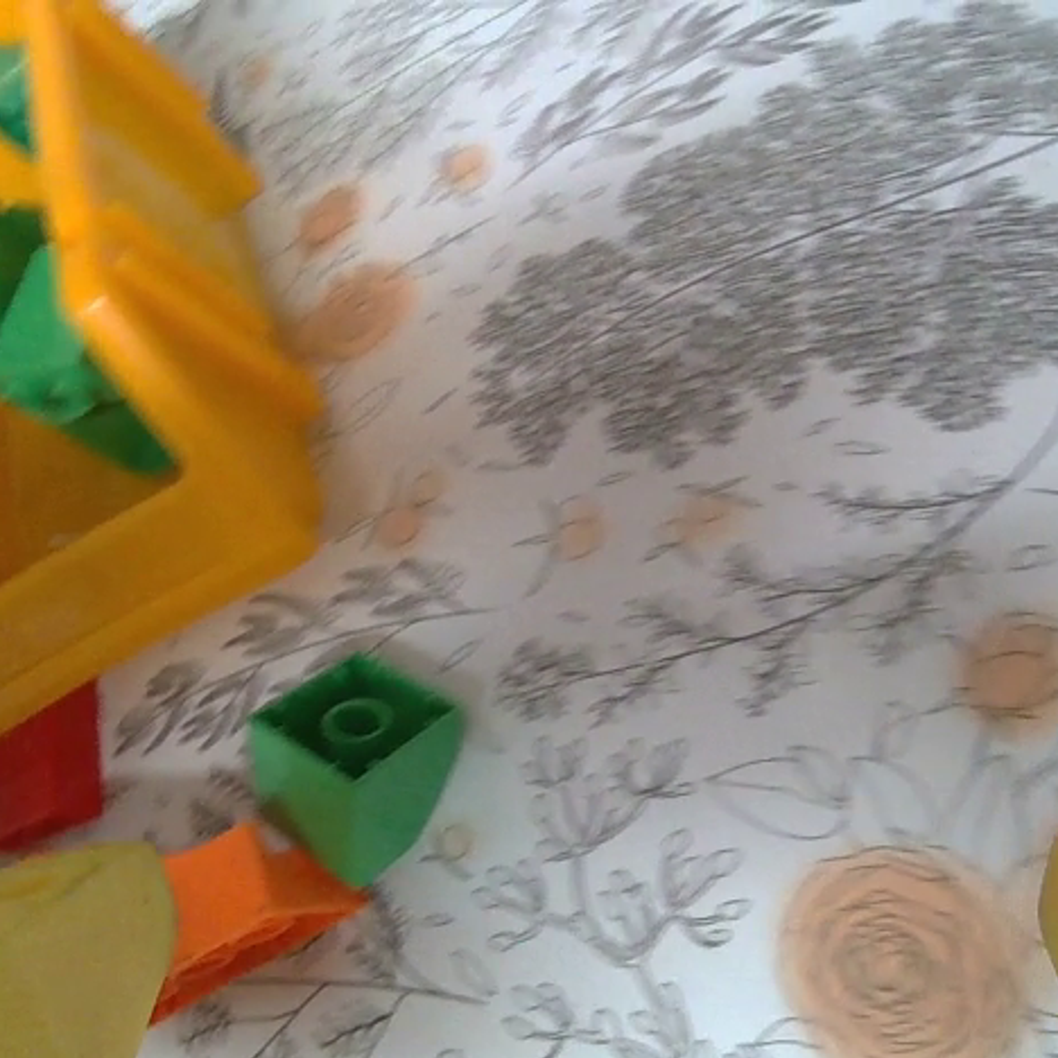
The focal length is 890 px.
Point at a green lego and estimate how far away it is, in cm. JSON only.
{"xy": [356, 747], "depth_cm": 17.6}
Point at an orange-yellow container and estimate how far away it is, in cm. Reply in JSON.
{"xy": [109, 543], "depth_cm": 19.0}
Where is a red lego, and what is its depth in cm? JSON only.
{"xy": [30, 785], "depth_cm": 21.6}
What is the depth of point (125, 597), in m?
0.194
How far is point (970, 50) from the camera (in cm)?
19.9
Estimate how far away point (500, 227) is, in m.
0.235
